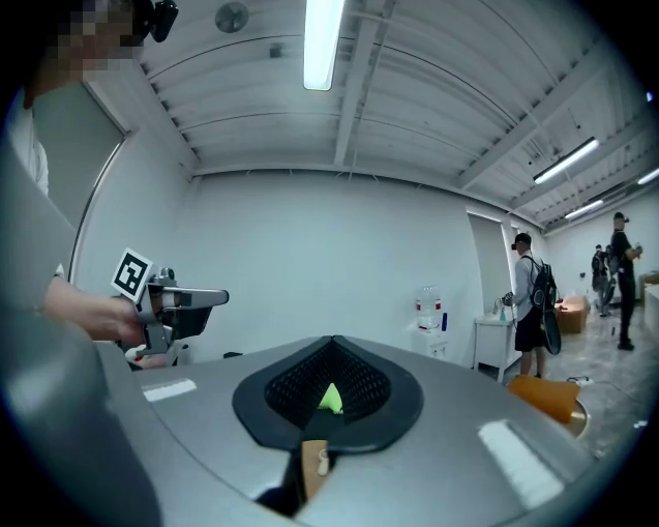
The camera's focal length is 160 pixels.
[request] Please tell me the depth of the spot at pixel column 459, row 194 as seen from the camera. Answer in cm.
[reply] The camera is 206 cm from the spot at pixel column 459, row 194.
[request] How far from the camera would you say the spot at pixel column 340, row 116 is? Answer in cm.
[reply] I'd estimate 112 cm.
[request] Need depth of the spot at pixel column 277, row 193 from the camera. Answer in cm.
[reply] The spot at pixel column 277, row 193 sits about 170 cm away.
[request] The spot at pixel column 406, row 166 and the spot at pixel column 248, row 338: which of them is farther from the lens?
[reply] The spot at pixel column 406, row 166 sits farther back.
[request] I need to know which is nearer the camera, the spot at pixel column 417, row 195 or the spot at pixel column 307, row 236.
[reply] The closer one is the spot at pixel column 307, row 236.
